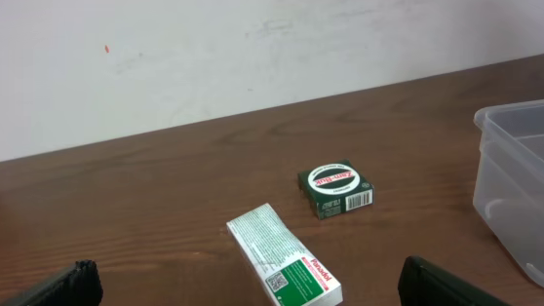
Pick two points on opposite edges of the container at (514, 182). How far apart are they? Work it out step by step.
Actual size: about 12.4 cm
Edges: (512, 104), (512, 256)
Size in the image = 256 - 104 = 152 px
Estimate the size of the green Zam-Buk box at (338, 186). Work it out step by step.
Actual size: about 6.4 cm
Edges: (307, 197), (364, 179)
Size in the image = sqrt((364 - 307)^2 + (197 - 179)^2) = 60 px
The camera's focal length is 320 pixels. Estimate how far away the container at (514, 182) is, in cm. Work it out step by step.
Depth = focal length * actual size / size in the image = 320 * 12.4 / 152 = 26.1 cm
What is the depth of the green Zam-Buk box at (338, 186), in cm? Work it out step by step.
Depth = focal length * actual size / size in the image = 320 * 6.4 / 60 = 34.1 cm
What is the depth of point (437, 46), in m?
0.560
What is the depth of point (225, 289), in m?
0.287
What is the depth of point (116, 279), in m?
0.323
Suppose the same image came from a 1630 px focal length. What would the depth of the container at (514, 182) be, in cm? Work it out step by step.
Depth = focal length * actual size / size in the image = 1630 * 12.4 / 152 = 133.0 cm
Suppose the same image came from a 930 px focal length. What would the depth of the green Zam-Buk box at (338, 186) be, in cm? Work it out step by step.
Depth = focal length * actual size / size in the image = 930 * 6.4 / 60 = 99.2 cm
